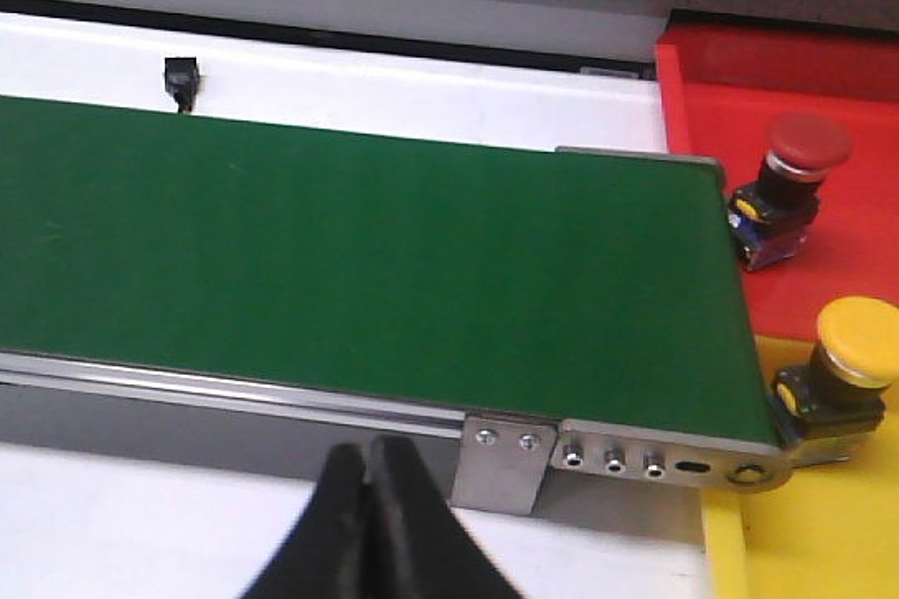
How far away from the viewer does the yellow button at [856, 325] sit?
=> roughly 30.8cm
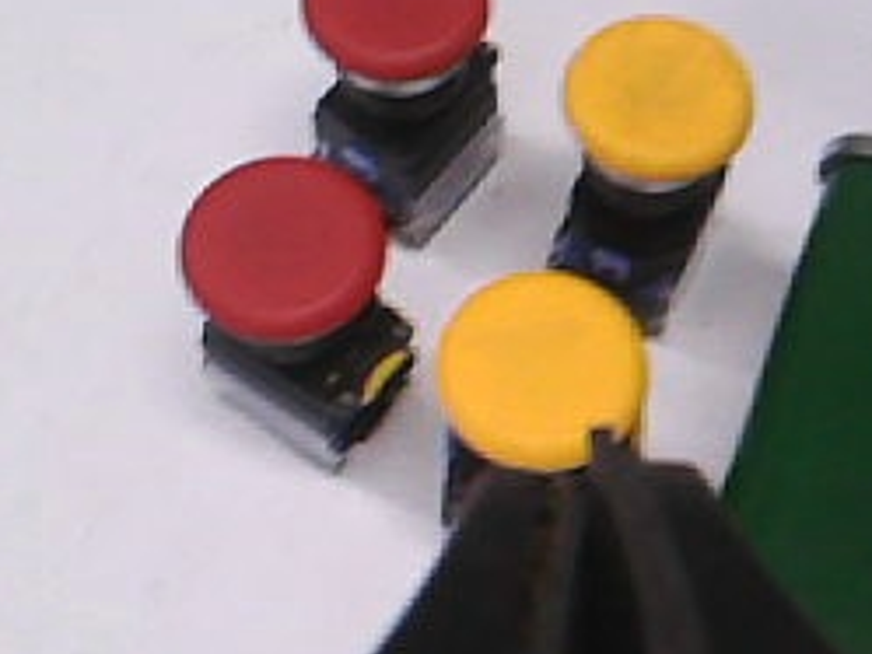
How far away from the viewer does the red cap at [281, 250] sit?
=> roughly 31.2cm
